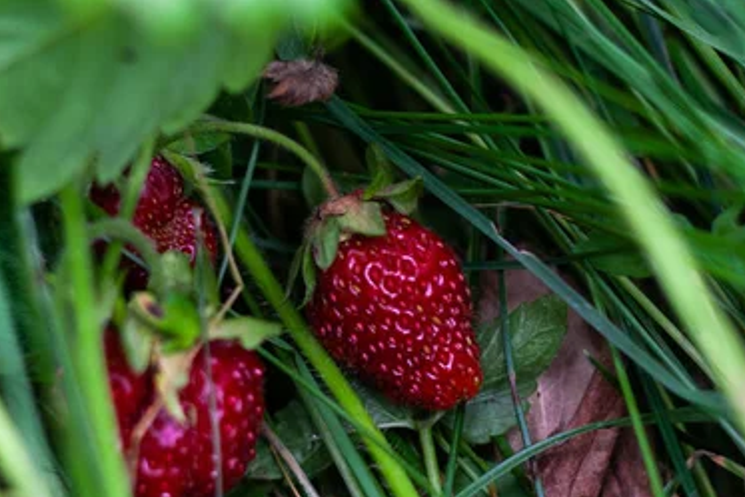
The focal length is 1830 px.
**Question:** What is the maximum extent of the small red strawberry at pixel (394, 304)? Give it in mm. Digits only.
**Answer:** 32

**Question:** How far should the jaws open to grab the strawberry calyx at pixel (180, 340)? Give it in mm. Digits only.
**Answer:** 19

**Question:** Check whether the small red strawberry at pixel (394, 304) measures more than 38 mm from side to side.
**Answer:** no

